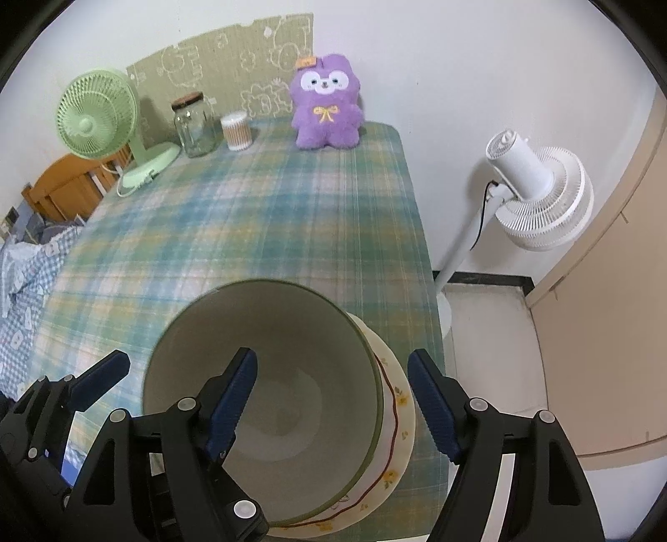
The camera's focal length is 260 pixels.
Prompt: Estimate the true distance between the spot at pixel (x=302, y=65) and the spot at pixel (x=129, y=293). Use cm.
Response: about 51.1 centimeters

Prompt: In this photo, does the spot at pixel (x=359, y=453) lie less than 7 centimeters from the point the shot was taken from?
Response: nope

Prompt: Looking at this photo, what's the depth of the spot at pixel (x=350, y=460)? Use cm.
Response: about 9.2 centimeters

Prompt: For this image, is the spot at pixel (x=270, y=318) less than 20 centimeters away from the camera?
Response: yep

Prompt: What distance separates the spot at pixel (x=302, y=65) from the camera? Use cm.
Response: about 36.6 centimeters

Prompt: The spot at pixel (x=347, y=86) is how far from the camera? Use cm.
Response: about 37.8 centimeters

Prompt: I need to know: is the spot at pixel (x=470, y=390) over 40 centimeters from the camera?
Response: yep

